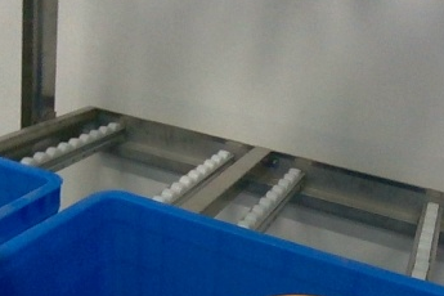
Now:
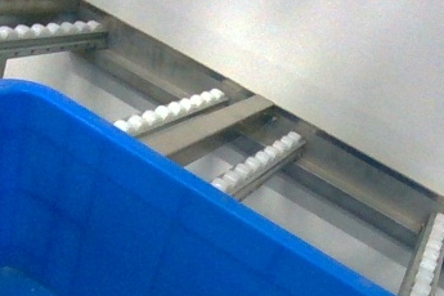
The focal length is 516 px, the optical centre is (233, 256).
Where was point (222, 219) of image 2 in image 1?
[247, 245]
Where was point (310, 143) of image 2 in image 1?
[309, 173]
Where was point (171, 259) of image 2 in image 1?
[222, 279]
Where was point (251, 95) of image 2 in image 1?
[251, 148]
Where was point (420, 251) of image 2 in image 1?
[417, 237]
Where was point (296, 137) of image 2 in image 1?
[296, 171]
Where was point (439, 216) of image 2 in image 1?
[430, 205]
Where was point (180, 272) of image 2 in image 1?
[229, 285]
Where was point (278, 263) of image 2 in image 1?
[288, 263]
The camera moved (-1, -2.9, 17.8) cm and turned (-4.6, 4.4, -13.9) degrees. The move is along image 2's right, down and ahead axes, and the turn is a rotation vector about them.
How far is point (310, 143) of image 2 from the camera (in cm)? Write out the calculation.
In image 1: (309, 173)
Lens distortion: small
With the camera's turn undone = (309, 173) rotated by (4.6, -4.4, 13.9) degrees = (293, 147)
Parallax in x = 293 − 310 = -17 px
Pixels from centre = 293 − 233 = 60 px
Depth = (focal length × move right − pixels from centre × move ahead) / parallax = (516 × (-1) − 60 × 17.8) / (-17) = (-516 − 1068) / (-17) = -1584 / (-17) = 93.2 cm
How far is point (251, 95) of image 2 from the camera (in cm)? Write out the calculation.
In image 1: (251, 148)
Lens distortion: small
With the camera's turn undone = (251, 148) rotated by (4.6, -4.4, 13.9) degrees = (243, 107)
Parallax in y = 107 − 95 = 12 px
Pixels from centre = 107 − 256 = -149 px
Depth = (focal length × move down − pixels from centre × move ahead) / parallax = (516 × (-2.9) − (-149) × 17.8) / 12 = (-1496.4 − (-2652.2)) / 12 = 1155.8 / 12 = 96.3 cm
